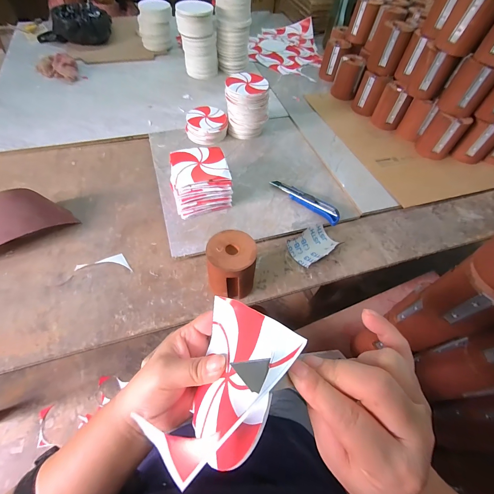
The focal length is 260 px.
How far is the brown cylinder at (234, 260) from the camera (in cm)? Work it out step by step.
Edges: (232, 229), (232, 298)
Physical size: about 11.3 cm
Apparent size = 298 - 229 = 69 px
Depth = focal length * physical size / apparent size = 260 * 11.3 / 69 = 42.6 cm
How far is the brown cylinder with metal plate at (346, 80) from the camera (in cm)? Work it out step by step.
Edges: (355, 54), (340, 100)
Physical size: about 14.8 cm
Apparent size = sqrt((355 - 340)^2 + (100 - 54)^2) = 48 px
Depth = focal length * physical size / apparent size = 260 * 14.8 / 48 = 80.2 cm
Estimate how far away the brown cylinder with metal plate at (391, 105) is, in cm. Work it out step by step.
Edges: (400, 86), (379, 128)
Physical size: about 13.1 cm
Apparent size = sqrt((400 - 379)^2 + (128 - 86)^2) = 47 px
Depth = focal length * physical size / apparent size = 260 * 13.1 / 47 = 72.5 cm
